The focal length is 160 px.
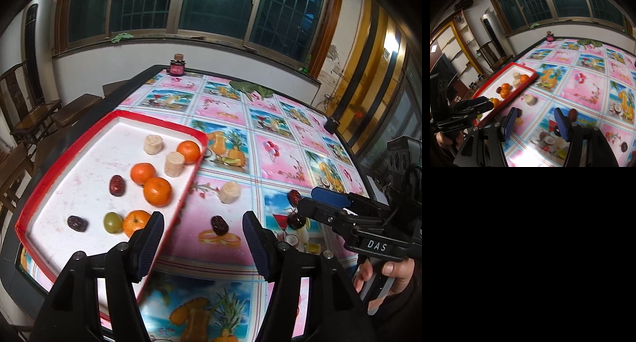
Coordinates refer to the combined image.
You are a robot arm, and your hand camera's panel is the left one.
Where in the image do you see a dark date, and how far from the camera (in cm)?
[219,225], 18.7 cm

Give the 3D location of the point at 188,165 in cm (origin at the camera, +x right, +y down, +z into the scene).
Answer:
(-2.4, -1.1, 25.3)

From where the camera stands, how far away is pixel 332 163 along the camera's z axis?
1.170ft

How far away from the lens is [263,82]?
117.2 centimetres

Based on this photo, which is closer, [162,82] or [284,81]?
[162,82]

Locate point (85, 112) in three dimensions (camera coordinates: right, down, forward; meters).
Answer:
(-0.785, -0.405, 0.826)

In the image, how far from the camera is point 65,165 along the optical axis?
7.64 inches

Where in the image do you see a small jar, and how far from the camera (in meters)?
(177, 66), 0.504 meters

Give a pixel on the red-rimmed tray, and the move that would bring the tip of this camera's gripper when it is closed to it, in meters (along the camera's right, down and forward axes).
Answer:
(94, 162), offset (-0.178, -0.051, 0.095)

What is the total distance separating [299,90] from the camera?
1.16 metres

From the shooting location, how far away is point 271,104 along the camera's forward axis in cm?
51.2

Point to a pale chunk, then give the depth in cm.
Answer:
(230, 193), 21.1 cm

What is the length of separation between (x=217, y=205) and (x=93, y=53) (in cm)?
173.2

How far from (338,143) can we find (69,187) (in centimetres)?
80.8

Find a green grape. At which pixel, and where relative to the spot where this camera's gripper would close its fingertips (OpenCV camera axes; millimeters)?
(113, 222), offset (-100, 21, 25)

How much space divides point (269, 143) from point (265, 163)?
7.4cm

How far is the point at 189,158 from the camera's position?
0.784ft

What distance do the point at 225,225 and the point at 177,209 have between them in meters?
0.06

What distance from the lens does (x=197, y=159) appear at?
0.807 feet

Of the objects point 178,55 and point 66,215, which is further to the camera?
point 178,55

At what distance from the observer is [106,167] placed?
0.22 m

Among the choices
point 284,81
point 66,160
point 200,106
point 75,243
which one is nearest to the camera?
point 75,243
